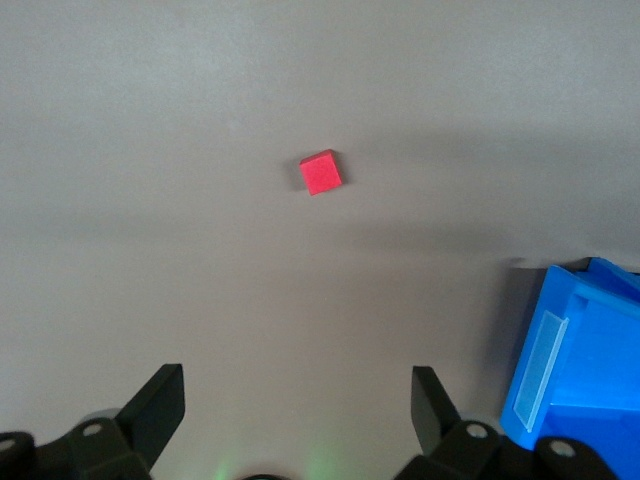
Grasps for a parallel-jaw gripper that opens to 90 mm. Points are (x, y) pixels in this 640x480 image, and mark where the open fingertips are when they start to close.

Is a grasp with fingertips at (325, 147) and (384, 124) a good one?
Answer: No

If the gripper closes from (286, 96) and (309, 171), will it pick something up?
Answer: No

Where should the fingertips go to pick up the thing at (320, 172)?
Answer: [[296, 179], [346, 160]]

